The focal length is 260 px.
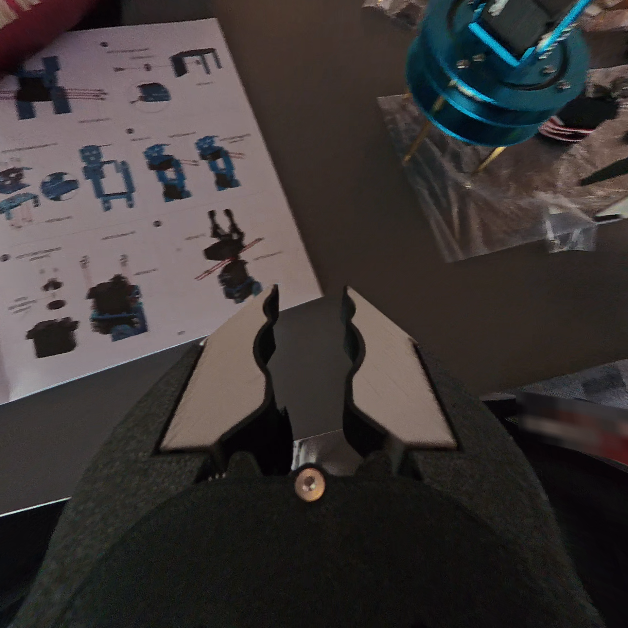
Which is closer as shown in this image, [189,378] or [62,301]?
[189,378]

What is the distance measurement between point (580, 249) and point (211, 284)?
0.327 meters

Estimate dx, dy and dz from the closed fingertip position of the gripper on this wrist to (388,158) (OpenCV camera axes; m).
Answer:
(0.067, -0.127, 0.086)

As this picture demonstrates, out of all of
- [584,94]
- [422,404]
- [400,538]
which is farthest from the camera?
[584,94]

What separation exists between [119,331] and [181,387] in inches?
5.53

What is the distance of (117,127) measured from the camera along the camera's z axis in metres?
0.211

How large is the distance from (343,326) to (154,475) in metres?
0.160

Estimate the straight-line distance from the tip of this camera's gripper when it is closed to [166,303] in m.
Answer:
0.111

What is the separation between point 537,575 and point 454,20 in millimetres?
279

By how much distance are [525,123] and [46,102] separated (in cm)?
35.5

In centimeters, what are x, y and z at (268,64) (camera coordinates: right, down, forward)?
(-4.3, -23.1, 24.4)

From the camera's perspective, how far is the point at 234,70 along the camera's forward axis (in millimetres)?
238

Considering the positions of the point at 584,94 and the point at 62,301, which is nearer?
the point at 62,301

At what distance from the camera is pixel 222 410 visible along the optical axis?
0.229 ft

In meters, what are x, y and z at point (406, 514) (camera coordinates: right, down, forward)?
(0.017, 0.036, 0.047)

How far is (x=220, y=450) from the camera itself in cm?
6.2

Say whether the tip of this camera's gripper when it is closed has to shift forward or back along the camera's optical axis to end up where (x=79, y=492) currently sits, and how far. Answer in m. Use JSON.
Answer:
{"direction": "back", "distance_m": 0.098}

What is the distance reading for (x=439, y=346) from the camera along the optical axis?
8.17 inches

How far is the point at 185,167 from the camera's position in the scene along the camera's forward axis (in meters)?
0.212

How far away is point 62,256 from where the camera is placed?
0.605 ft

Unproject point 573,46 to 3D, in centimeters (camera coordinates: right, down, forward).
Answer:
(18.2, -18.8, 18.5)

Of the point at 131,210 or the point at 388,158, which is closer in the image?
the point at 131,210

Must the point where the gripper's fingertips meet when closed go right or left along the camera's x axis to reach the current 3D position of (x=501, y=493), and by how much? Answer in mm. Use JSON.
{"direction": "right", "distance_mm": 38}

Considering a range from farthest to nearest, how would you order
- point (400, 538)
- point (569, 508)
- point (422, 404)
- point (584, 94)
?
point (584, 94) → point (569, 508) → point (422, 404) → point (400, 538)

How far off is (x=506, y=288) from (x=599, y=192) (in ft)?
0.505

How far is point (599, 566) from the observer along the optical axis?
173mm

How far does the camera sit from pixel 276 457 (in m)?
0.180
